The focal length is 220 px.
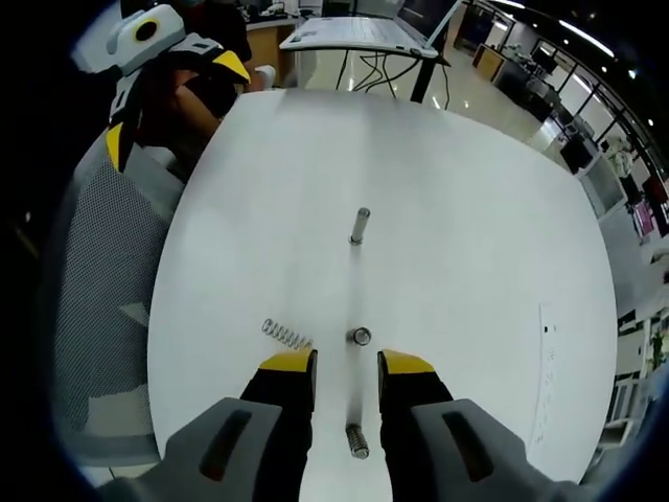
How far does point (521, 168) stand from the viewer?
36.5 cm

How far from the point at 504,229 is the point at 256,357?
0.390 metres

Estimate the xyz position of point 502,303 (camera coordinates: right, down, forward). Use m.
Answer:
(0.218, 0.066, 0.243)

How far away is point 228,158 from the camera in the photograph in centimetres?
28.7

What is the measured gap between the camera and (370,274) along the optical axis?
0.793 ft

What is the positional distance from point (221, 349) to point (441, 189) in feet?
1.172

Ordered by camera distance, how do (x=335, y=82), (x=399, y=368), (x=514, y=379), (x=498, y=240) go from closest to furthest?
(x=399, y=368)
(x=514, y=379)
(x=498, y=240)
(x=335, y=82)

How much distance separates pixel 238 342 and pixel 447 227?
11.49 inches

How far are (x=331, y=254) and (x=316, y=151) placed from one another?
16.7 centimetres

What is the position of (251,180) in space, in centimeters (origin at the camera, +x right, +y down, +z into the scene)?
(-12.8, -10.4, 27.4)

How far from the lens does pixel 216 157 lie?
0.287 m

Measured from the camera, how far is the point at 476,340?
223mm

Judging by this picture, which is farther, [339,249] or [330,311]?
[339,249]

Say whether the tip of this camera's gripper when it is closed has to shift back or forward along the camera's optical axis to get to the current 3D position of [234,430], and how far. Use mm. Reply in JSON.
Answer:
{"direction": "back", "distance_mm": 82}

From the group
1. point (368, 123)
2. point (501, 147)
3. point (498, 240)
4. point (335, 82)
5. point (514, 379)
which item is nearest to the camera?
point (514, 379)

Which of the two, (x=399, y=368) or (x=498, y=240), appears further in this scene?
(x=498, y=240)

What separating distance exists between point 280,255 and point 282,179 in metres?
0.110

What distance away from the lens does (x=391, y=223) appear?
0.268 meters

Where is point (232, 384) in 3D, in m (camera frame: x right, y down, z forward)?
(-0.118, 0.136, 0.183)

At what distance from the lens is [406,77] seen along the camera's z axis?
76.35 inches

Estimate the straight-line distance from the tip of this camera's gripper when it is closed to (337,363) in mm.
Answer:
93

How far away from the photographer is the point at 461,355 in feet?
0.709

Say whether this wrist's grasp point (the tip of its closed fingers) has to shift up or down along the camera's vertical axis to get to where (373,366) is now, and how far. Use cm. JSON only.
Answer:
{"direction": "down", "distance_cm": 5.2}

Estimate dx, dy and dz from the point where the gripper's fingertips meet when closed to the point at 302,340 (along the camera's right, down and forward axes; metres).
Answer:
(-0.046, 0.024, 0.084)

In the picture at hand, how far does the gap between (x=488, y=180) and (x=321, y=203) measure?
12.07 inches

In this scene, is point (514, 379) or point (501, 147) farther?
point (501, 147)

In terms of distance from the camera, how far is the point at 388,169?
0.301 meters
